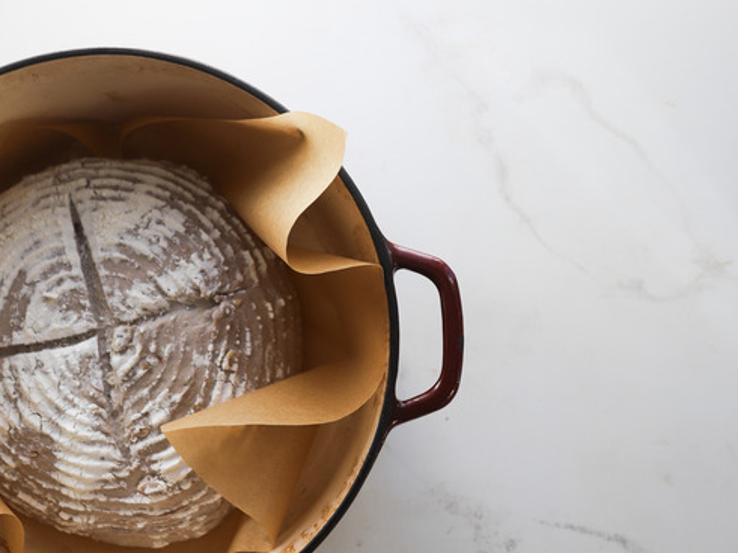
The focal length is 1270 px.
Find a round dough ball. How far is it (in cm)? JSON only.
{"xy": [103, 342], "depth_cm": 61.5}
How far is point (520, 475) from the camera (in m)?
0.680
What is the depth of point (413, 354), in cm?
67.2
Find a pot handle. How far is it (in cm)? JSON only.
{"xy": [449, 333], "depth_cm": 55.4}
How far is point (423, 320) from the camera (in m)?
0.672
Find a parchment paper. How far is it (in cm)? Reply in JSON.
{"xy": [202, 439], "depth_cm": 58.4}
